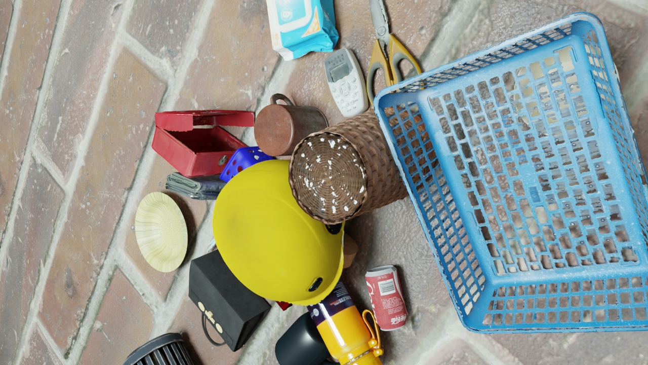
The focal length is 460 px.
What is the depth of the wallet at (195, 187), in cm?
92.4
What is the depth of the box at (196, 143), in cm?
90.1
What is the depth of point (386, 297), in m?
0.74
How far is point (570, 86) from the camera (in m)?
0.56
